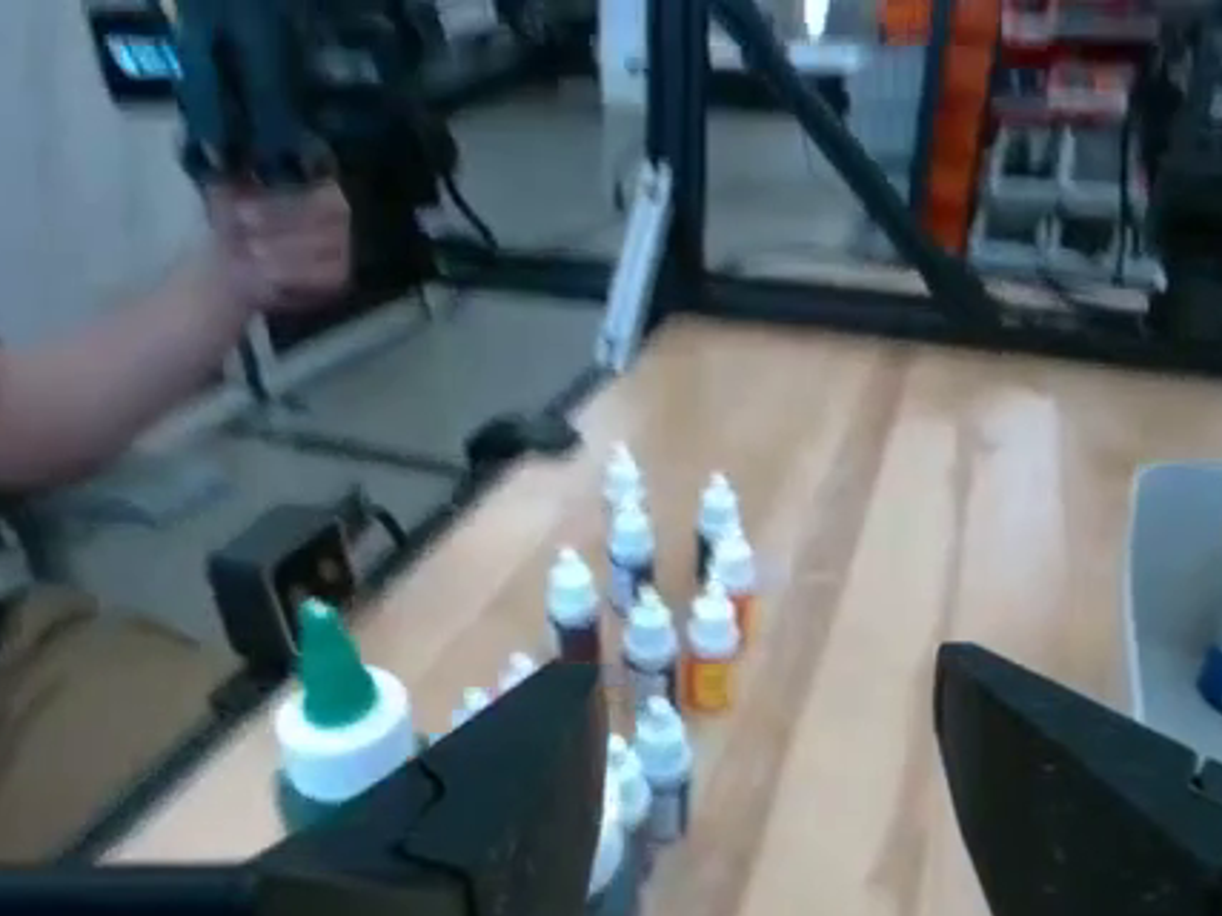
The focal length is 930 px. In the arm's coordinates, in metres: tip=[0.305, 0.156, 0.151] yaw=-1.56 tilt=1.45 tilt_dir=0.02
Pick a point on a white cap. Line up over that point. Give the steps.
White cap: at (665, 754)
Spot straight below the gripper: below the image
Error right in the image ≈ -0.020 m
Error up in the image ≈ 0.117 m
Image right, in the arm's axes = (cos(yaw), sin(yaw)) = (cos(-1.56), sin(-1.56)) = (0.011, -1.000)
Image up, in the arm's axes = (-sin(yaw), cos(yaw)) = (1.000, 0.011)
Move = error right × image right + error up × image up = -0.020 × (0.011, -1.000) + 0.117 × (1.000, 0.011) = (0.117, 0.021) m
New position = tip + move = (0.305, 0.156) + (0.117, 0.021) = (0.422, 0.177) m
Length of the move = √(0.117² + 0.021²) = 0.119 m
Lined up before moving (within 0.02 m)? 0.119 ≥ 0.02, so no
